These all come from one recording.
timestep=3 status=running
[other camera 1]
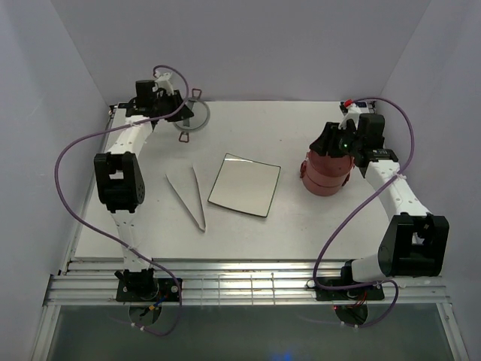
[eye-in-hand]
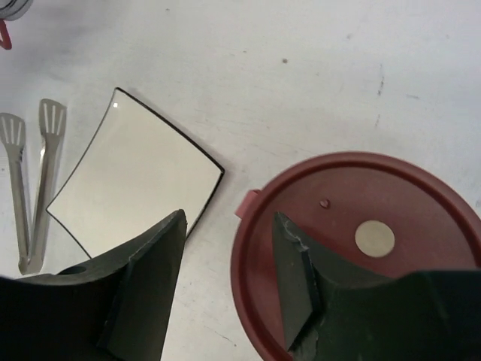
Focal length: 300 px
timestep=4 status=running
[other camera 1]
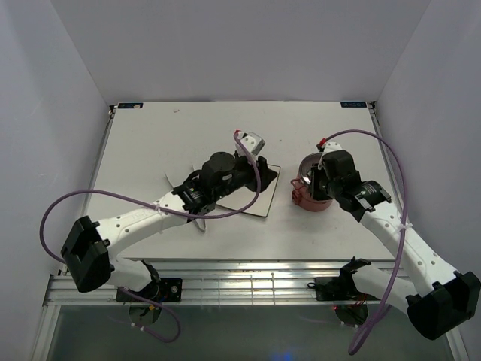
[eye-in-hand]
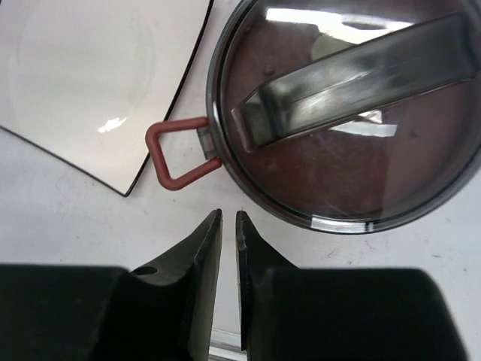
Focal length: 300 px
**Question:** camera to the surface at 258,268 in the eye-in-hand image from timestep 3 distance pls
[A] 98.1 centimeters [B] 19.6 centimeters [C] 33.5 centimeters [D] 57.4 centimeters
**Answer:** B

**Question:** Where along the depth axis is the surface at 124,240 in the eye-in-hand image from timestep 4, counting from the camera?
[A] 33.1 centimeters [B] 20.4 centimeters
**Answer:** A

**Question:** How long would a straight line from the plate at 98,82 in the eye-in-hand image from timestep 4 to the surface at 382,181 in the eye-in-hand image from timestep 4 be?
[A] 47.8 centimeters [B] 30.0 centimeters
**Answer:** B

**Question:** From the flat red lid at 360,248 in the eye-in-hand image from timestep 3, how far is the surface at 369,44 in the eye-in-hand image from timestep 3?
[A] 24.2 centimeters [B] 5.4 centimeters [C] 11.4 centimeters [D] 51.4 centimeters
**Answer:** A

